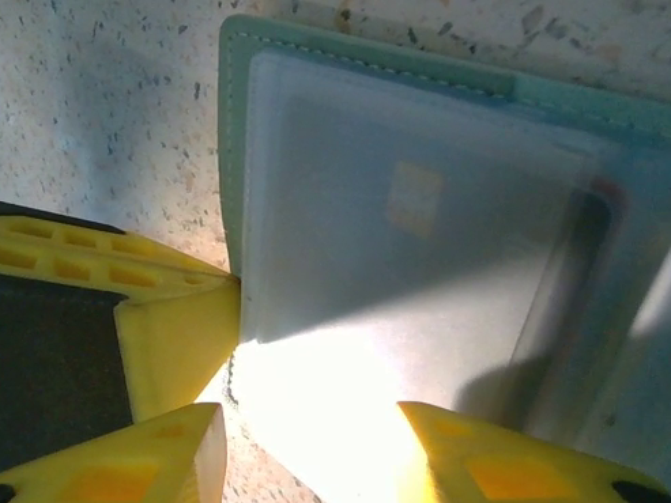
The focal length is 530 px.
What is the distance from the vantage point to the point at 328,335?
10.7 centimetres

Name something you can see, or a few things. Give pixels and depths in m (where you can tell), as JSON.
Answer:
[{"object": "card", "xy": [475, 226], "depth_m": 0.078}, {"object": "clear sleeve", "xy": [312, 348]}]

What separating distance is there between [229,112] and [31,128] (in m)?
0.125

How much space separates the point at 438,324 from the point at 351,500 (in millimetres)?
60

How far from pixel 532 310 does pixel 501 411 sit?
19 mm

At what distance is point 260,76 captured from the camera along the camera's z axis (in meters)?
0.096

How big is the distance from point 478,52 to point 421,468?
6.0 centimetres

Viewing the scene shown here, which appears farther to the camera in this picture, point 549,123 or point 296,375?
point 296,375

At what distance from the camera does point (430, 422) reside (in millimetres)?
82

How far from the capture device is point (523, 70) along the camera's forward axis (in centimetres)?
7.6

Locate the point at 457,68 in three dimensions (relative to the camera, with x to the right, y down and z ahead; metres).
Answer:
(0.018, -0.028, 0.081)

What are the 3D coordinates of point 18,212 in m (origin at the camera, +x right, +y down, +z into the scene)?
(-0.078, -0.009, 0.125)

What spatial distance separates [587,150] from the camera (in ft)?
0.216

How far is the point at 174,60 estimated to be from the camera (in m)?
0.126

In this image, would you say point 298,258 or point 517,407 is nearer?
point 517,407

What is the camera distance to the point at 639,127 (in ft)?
0.224

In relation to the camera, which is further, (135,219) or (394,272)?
(135,219)

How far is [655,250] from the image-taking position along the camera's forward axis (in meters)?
0.065
